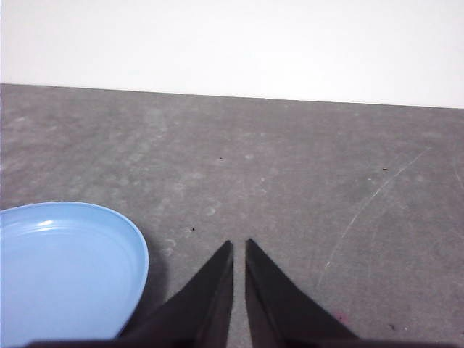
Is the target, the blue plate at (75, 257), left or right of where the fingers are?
left

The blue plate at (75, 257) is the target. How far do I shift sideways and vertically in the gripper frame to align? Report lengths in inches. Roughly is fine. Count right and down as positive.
[-6, 4]

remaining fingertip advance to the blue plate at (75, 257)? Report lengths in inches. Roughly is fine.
6

